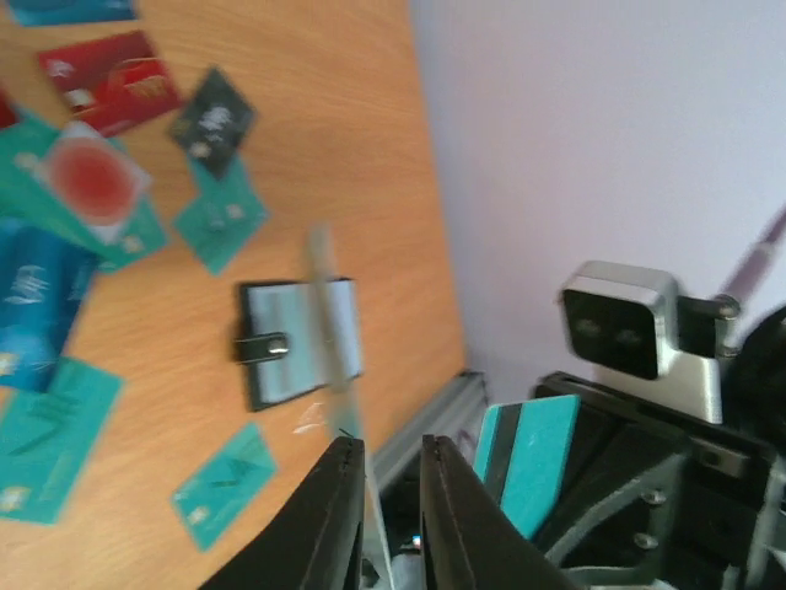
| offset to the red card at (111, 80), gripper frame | 187 millimetres left, 60 millimetres up, 266 millimetres forward |
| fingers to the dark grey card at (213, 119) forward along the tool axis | 329 millimetres |
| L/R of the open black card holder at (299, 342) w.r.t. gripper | left |
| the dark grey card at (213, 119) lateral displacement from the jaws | 146 millimetres left |
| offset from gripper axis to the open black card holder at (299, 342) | 86 millimetres left, 156 millimetres down |
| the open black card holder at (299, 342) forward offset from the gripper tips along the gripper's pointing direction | 294 millimetres |
